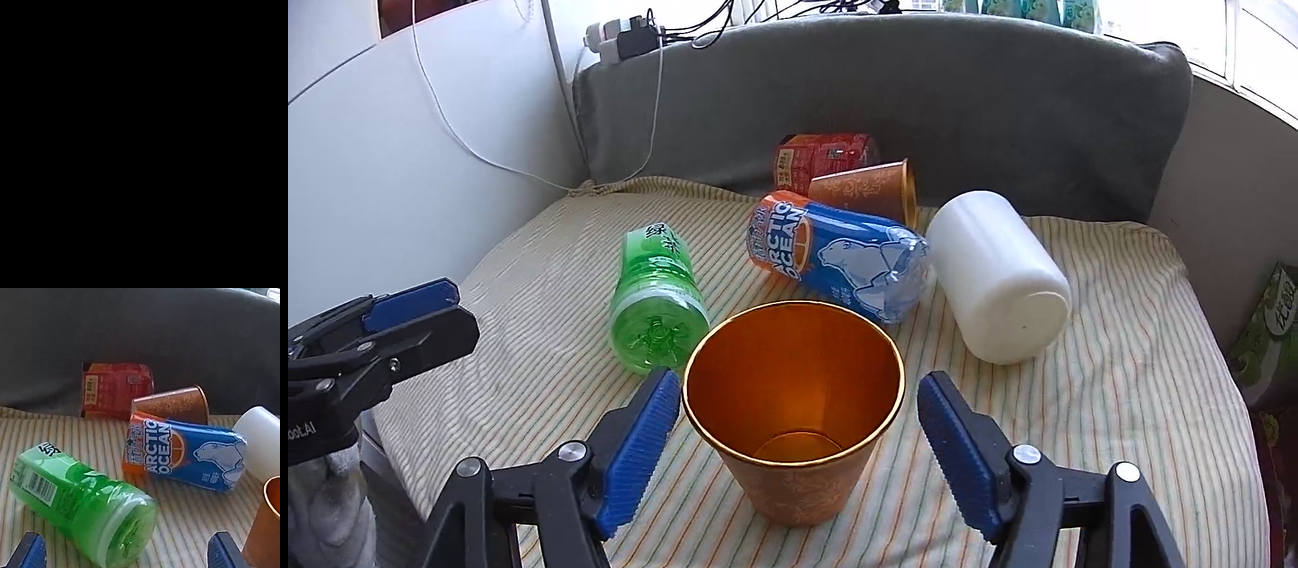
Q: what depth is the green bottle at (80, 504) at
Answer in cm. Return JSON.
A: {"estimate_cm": 22.9}
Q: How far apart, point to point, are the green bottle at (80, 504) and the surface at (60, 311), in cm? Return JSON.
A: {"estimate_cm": 29.4}
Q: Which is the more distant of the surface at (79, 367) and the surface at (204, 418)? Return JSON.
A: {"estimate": "surface at (79, 367)"}
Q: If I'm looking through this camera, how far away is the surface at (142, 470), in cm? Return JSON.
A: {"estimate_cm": 33.1}
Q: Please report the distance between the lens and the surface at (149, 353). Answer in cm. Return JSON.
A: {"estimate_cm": 47.5}
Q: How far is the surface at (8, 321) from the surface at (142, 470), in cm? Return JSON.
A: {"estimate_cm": 27.3}
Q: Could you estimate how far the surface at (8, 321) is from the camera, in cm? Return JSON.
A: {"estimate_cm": 40.6}
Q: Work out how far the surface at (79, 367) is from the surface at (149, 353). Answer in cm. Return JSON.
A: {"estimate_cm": 10.3}
